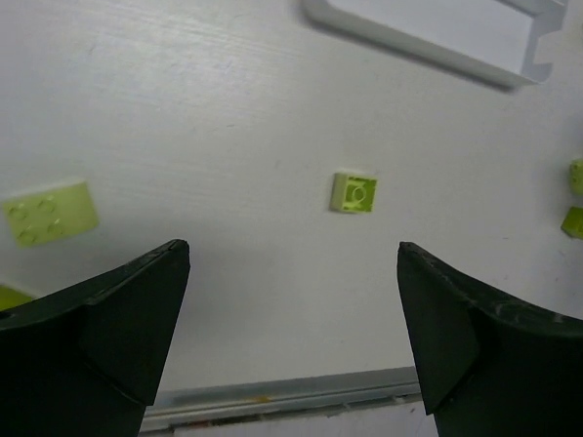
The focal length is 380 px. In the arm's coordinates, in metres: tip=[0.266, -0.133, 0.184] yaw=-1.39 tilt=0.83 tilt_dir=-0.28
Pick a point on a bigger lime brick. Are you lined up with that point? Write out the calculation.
Bigger lime brick: pixel (49, 214)
Where the gripper would land if it went straight down: (204, 197)
Gap right in the picture: about -0.103 m
Gap up in the picture: about -0.003 m
Picture right, in the arm's axes = (cos(yaw), sin(yaw)) = (cos(-1.39), sin(-1.39)) = (0.180, -0.984)
Picture up, in the arm's axes = (-sin(yaw), cos(yaw)) = (0.984, 0.180)
Move = gap right * picture right + gap up * picture up = -0.103 * (0.180, -0.984) + (-0.003) * (0.984, 0.180) = (-0.021, 0.101) m
Goal = tip + move = (0.266, -0.133) + (-0.021, 0.101) = (0.245, -0.032) m
Distance to move = sqrt((-0.021)^2 + 0.101^2) = 0.103 m
Lined up (within 0.02 m)? 0.103 >= 0.02, so no
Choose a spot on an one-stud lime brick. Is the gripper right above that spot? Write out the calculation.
One-stud lime brick: pixel (353, 191)
Where the gripper would land if it went straight down: (204, 197)
Gap right in the picture: about 0.123 m
Gap up in the picture: about 0.001 m
Picture right, in the arm's axes = (cos(yaw), sin(yaw)) = (cos(-1.39), sin(-1.39)) = (0.180, -0.984)
Picture up, in the arm's axes = (-sin(yaw), cos(yaw)) = (0.984, 0.180)
Move = gap right * picture right + gap up * picture up = 0.123 * (0.180, -0.984) + 0.001 * (0.984, 0.180) = (0.023, -0.121) m
Goal = tip + move = (0.266, -0.133) + (0.023, -0.121) = (0.289, -0.254) m
Distance to move = sqrt(0.023^2 + (-0.121)^2) = 0.123 m
Lined up (within 0.02 m)? 0.123 >= 0.02, so no
